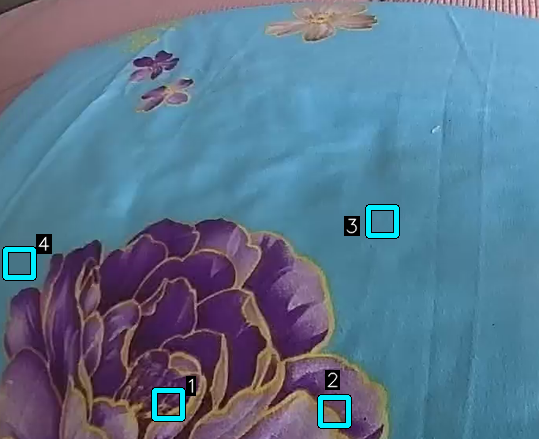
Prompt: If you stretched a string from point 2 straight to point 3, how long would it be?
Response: 88 millimetres

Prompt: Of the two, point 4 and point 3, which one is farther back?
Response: point 4

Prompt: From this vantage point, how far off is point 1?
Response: 157 millimetres

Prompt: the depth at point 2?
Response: 142 millimetres

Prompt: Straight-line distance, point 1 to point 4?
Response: 133 millimetres

